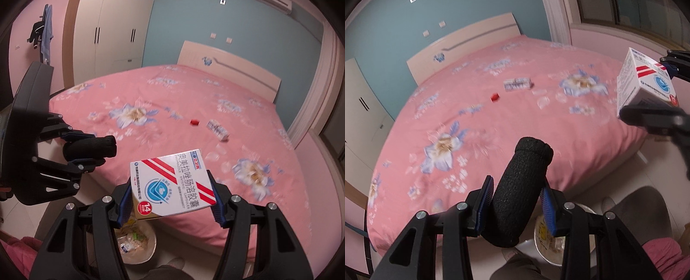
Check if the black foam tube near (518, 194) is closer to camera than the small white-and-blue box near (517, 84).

Yes.

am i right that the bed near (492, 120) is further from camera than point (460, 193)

Yes.

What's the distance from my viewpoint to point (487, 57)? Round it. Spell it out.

One hundred thirty centimetres.

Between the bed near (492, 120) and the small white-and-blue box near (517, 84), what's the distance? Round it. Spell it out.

Twenty-two centimetres.

